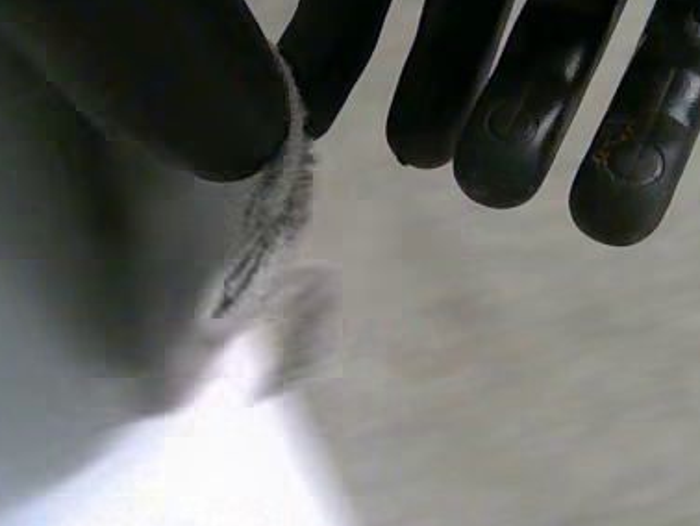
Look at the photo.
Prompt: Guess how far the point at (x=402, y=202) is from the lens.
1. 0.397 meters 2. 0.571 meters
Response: 2

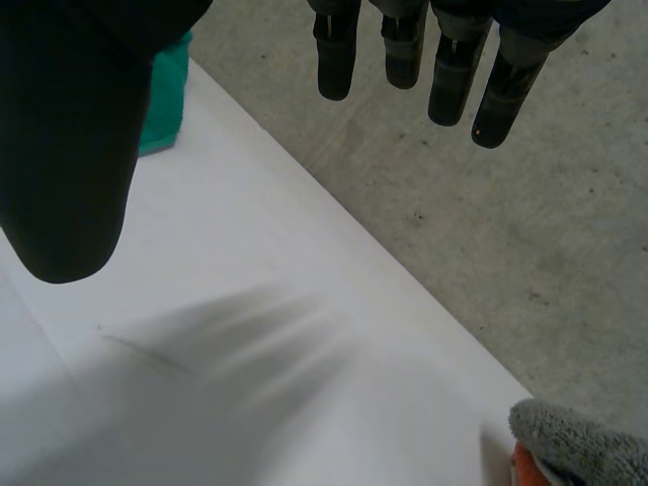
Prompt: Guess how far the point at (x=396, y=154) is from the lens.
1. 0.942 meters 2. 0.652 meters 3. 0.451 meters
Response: 2

